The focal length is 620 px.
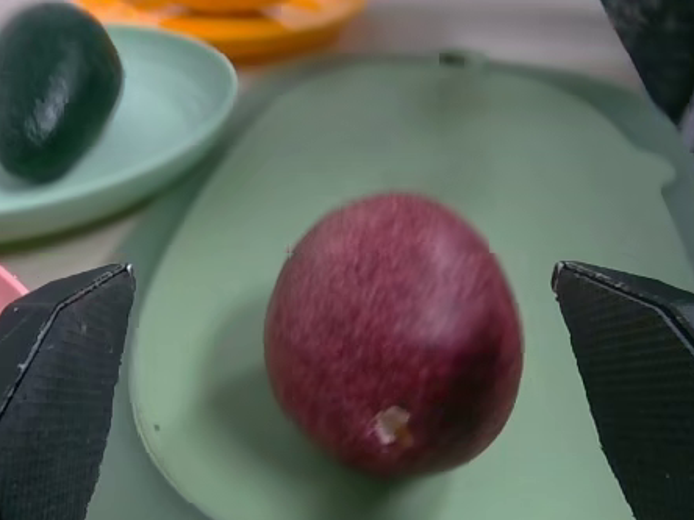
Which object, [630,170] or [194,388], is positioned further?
[630,170]

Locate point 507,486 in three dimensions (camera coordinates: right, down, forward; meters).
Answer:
(0.036, 0.051, 0.145)

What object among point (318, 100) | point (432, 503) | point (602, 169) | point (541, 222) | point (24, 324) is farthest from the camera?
point (318, 100)

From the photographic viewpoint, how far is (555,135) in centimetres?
28.3

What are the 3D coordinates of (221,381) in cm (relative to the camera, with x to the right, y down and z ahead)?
(-3.3, 3.2, 16.2)

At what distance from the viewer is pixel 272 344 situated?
0.129 metres

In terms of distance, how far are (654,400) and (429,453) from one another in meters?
0.051

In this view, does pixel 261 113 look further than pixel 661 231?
Yes

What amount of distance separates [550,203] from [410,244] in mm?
131

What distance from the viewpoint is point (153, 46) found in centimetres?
31.4

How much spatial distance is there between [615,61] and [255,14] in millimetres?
220

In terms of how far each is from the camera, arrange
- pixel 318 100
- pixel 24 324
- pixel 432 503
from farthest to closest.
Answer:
pixel 318 100
pixel 432 503
pixel 24 324

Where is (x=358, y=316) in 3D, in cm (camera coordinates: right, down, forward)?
(0.2, 1.1, 11.7)

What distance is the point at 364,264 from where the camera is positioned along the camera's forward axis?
0.122 meters

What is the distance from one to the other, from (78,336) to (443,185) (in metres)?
0.186

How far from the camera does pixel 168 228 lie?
0.212 meters

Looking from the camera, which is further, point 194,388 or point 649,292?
point 194,388

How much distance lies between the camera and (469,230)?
13.6 cm

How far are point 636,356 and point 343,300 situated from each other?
52 millimetres

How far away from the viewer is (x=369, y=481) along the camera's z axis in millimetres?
143

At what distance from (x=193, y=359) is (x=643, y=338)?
11.7cm

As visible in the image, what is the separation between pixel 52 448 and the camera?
6.8cm

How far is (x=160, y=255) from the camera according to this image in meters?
0.200
